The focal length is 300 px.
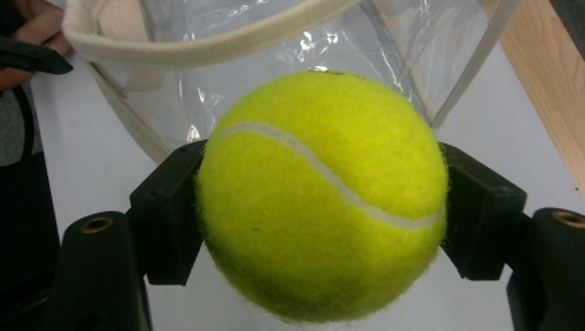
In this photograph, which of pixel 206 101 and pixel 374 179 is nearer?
pixel 374 179

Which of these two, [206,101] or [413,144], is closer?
[413,144]

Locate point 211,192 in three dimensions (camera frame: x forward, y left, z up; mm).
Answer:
(75, 20, -7)

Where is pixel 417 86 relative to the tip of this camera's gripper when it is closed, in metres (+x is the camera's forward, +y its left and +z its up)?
(0.204, -0.124, 0.090)

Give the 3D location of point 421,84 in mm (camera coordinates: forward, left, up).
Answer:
(314, -136, 84)

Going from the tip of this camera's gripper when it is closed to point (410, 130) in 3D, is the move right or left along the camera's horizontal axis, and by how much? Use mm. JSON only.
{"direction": "right", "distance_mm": 20}

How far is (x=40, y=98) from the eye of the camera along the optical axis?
1.056 feet

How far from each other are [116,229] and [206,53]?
0.183 ft

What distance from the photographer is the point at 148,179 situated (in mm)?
78

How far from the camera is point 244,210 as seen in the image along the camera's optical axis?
0.067 metres

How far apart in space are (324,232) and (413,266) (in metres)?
0.024

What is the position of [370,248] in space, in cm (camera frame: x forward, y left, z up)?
(6.3, -1.7, -1.8)

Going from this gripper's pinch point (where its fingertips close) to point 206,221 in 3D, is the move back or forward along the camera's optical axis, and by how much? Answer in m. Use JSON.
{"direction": "back", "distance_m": 0.036}

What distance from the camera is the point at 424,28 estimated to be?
32.5cm

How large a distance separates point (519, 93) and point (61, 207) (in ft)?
1.605

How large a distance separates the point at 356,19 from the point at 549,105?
0.758 feet

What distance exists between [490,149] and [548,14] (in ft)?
0.655

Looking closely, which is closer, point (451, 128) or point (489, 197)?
point (489, 197)

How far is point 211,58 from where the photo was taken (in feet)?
0.305

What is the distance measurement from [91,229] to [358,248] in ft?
0.200

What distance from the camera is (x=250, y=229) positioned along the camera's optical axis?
66 mm

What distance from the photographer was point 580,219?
0.067 meters

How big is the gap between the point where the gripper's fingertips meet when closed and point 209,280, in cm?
21.6

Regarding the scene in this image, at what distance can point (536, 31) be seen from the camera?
0.348m

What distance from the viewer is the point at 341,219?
63mm
